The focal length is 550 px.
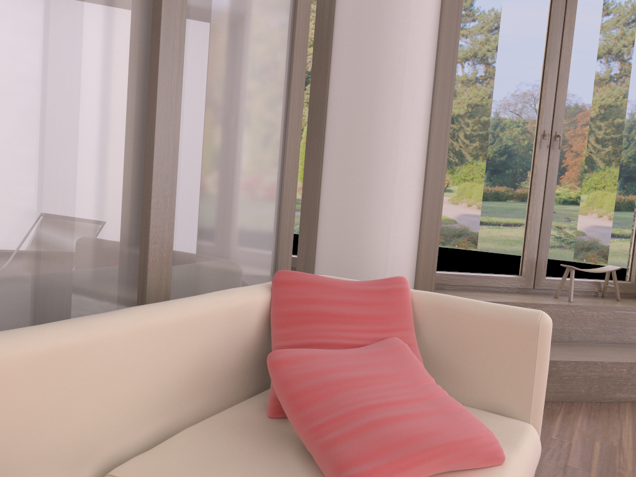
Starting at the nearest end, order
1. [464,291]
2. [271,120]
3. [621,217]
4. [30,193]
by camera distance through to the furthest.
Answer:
[30,193] < [271,120] < [464,291] < [621,217]

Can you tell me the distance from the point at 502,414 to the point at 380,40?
7.47 feet

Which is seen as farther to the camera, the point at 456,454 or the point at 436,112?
the point at 436,112

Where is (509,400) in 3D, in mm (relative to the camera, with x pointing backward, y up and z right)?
(-1723, -506, 599)

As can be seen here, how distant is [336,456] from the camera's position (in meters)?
1.18

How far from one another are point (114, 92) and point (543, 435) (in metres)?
2.39

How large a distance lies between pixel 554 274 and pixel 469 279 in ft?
2.16

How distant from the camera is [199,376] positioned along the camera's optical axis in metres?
1.49

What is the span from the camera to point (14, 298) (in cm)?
133

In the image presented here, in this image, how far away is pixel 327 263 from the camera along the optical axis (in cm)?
345

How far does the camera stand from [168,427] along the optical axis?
1.40 m

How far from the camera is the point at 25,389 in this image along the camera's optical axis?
1.04m

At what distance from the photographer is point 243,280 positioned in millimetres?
2054

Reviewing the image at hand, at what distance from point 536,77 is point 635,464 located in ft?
8.04

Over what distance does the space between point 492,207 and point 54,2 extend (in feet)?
9.95

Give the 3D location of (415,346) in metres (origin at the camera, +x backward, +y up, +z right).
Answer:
(-1.73, -0.34, 0.31)

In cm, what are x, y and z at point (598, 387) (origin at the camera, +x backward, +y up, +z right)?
(-313, -85, 160)

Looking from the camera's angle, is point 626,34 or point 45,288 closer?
point 45,288

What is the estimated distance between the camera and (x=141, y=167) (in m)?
1.63

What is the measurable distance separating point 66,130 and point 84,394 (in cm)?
67

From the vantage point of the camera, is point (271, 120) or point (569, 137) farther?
point (569, 137)

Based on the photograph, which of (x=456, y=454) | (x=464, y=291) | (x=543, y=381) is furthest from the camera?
(x=464, y=291)

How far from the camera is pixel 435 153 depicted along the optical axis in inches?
126
